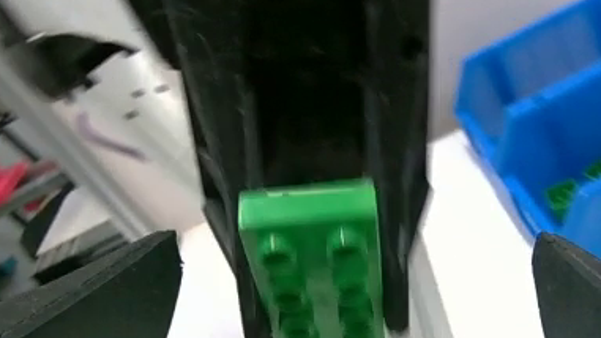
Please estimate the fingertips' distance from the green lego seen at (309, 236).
1.3 cm
